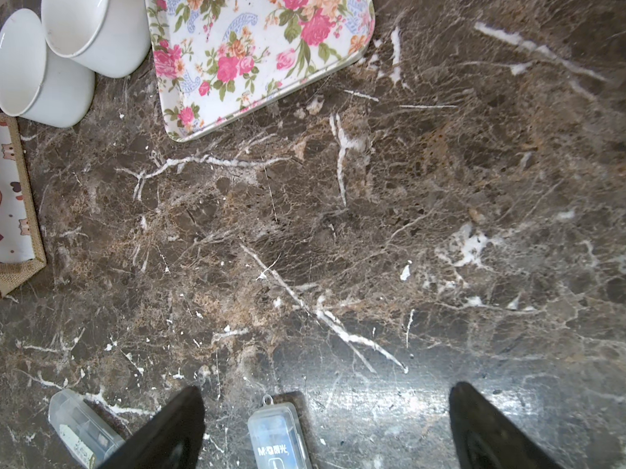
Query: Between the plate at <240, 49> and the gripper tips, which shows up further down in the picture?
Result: the gripper tips
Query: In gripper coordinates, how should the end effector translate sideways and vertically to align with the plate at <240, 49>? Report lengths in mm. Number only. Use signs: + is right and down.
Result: -81, -120
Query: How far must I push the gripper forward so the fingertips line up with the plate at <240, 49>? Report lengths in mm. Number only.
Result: 240
